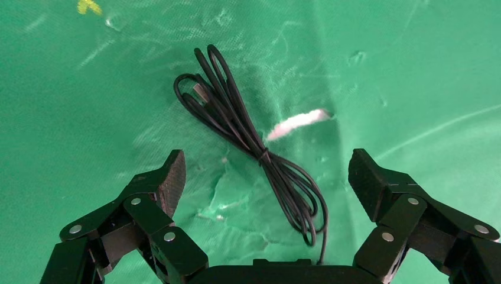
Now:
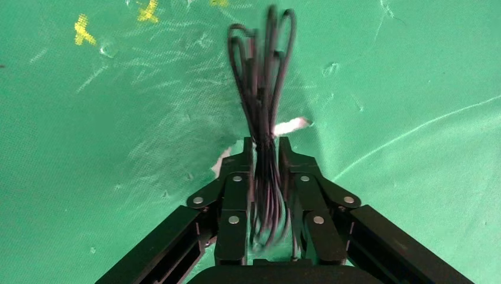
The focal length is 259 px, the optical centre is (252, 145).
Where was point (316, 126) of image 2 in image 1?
[338, 120]
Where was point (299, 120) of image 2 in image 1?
[318, 112]
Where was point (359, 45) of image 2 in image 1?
[388, 34]
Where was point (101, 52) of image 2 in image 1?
[107, 24]
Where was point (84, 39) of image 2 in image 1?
[88, 7]
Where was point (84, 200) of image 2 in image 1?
[83, 187]
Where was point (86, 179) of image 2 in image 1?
[86, 165]
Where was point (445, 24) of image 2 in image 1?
[482, 15]
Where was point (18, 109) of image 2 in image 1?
[11, 83]
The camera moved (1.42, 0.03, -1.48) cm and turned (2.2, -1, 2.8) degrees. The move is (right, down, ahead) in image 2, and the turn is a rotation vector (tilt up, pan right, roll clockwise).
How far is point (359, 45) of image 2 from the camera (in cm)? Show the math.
In image 1: (388, 34)
Lens distortion: small
With the camera's turn undone = (388, 34) rotated by (-2.2, 1, -2.8) degrees = (386, 38)
Parallax in x = 386 - 359 = 27 px
Pixels from centre = 386 - 252 = 134 px
Depth = (focal length · move right - pixels from centre · move ahead) / parallax = (259 · 1.42 - 134 · (-1.48)) / 27 = (367.78 - (-198.32)) / 27 = 566.1 / 27 = 21.0 cm
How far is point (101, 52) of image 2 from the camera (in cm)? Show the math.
In image 1: (107, 24)
Lens distortion: small
With the camera's turn undone = (107, 24) rotated by (-2.2, 1, -2.8) degrees = (110, 44)
Parallax in x = 110 - 101 = 9 px, too small to triangulate
Depth by eye ≈ 17.0 cm
